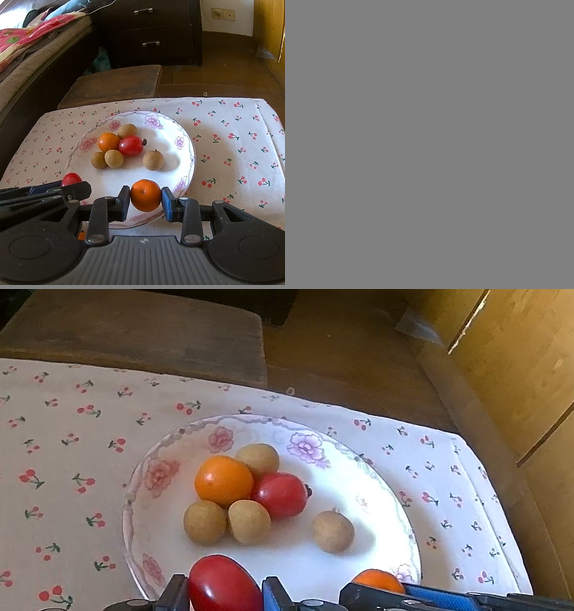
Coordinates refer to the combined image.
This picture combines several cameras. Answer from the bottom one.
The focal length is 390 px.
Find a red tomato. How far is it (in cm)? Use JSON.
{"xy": [280, 494], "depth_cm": 23.8}
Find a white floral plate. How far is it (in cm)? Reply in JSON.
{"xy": [387, 504], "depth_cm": 25.7}
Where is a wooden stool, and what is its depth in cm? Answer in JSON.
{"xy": [137, 329], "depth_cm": 36.2}
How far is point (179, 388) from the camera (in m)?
0.318
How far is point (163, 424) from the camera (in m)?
0.295
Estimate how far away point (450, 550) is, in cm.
28.3
